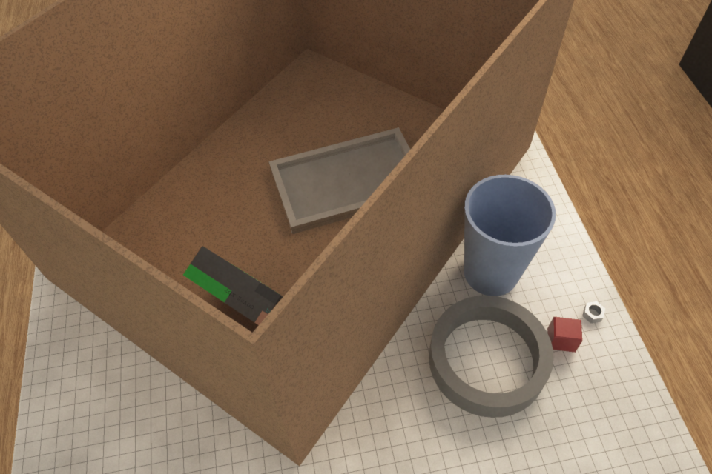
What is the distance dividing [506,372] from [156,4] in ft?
1.415

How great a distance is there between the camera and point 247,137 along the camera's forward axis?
671 millimetres

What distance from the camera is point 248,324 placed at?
1.777 feet

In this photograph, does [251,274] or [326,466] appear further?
[251,274]

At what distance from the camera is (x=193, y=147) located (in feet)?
2.167

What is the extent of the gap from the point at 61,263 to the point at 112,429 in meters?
0.141

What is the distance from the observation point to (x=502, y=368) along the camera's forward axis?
1.693 feet

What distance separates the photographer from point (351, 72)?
72.6 centimetres

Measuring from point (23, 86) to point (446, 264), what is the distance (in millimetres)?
378

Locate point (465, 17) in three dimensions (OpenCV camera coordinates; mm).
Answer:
(103, -208, 583)

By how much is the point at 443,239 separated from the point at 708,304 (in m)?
1.028

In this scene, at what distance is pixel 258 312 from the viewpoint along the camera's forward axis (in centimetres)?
46.7

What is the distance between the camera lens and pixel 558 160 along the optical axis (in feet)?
5.025

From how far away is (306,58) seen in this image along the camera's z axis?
743 mm

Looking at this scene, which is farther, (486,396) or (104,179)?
(104,179)

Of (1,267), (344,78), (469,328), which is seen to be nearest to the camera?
(469,328)

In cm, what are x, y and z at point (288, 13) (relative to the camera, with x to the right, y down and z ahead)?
(-7.6, -25.0, 68.9)
